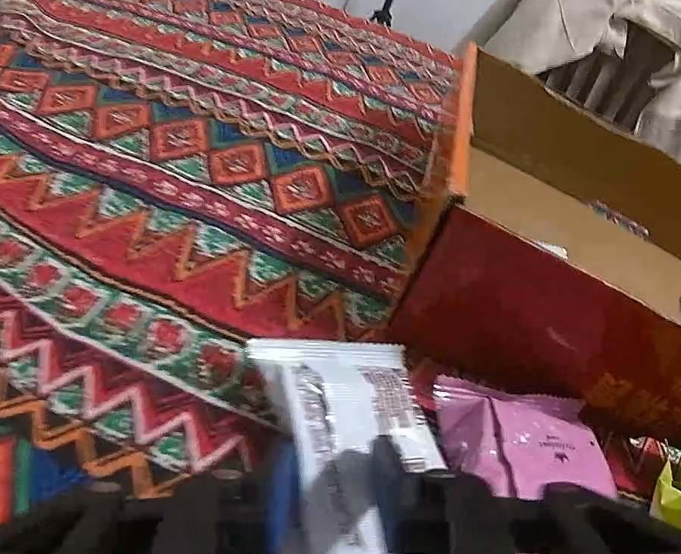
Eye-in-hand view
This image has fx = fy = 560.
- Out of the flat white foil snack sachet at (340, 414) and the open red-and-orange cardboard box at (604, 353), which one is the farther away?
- The open red-and-orange cardboard box.
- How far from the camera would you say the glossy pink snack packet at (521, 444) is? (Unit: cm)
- Approx. 18.1cm.
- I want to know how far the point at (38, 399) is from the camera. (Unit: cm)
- Approx. 15.5cm.
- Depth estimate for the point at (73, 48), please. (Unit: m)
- Approx. 0.326m.
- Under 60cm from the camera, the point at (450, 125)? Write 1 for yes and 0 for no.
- 1
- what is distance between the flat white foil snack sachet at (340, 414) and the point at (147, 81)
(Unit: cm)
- Approx. 25.4cm.
